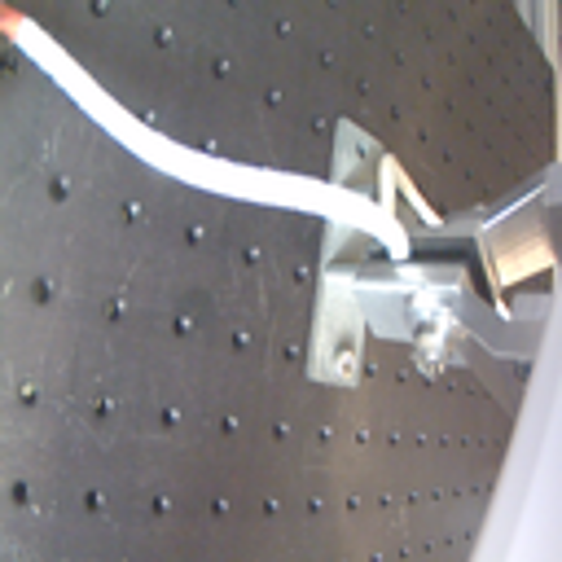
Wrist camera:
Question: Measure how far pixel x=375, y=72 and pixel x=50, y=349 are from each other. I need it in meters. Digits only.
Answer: 0.172

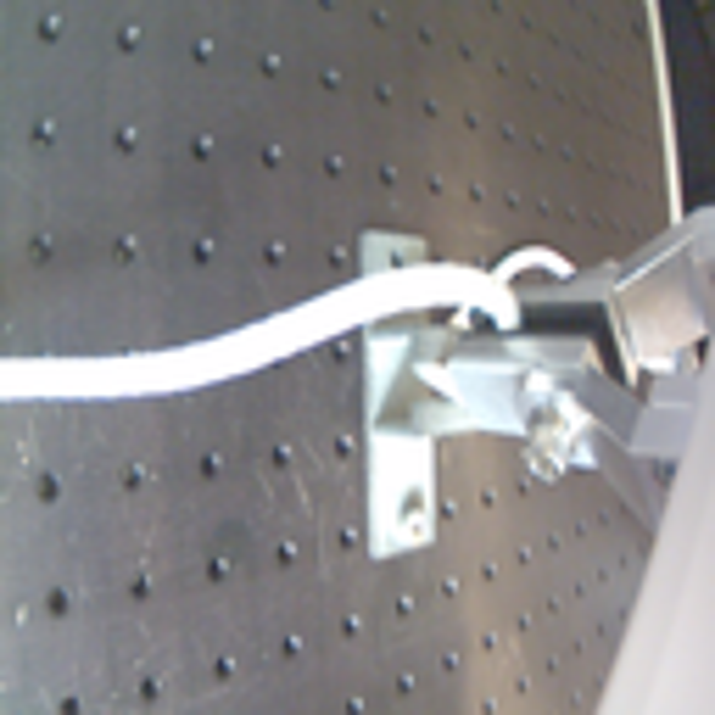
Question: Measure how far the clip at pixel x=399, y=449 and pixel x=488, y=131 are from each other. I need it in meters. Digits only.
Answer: 0.116

